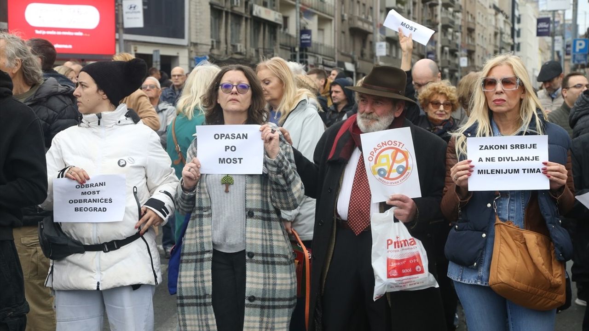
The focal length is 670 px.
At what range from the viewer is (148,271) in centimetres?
382

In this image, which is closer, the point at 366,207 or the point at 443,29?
the point at 366,207

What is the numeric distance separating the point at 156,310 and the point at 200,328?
277cm

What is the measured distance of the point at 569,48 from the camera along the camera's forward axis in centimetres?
4394

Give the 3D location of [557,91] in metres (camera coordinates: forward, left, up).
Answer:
(9.20, -3.59, 1.02)

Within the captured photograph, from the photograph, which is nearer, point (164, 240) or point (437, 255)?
point (437, 255)

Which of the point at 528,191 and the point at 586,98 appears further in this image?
the point at 586,98

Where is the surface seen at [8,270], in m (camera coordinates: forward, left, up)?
(3.23, 1.37, -0.50)

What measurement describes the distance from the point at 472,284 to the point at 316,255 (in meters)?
0.90

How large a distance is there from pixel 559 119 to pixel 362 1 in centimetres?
5060

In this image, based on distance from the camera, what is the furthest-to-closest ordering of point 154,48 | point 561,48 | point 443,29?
point 443,29, point 561,48, point 154,48

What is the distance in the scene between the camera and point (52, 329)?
4.76m

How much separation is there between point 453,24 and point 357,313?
3055 inches

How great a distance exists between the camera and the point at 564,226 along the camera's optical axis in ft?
13.4

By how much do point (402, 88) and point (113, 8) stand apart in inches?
843

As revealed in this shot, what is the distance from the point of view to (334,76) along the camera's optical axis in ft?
40.9

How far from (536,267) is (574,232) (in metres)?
1.23

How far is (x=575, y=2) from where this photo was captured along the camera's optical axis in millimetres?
25938

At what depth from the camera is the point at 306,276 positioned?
4.18 meters

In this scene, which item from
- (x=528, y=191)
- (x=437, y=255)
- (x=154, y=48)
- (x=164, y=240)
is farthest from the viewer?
(x=154, y=48)

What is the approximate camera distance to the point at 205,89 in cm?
613

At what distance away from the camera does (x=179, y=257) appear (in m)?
3.98

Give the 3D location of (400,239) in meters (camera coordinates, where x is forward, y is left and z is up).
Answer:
(3.68, -0.58, -0.41)
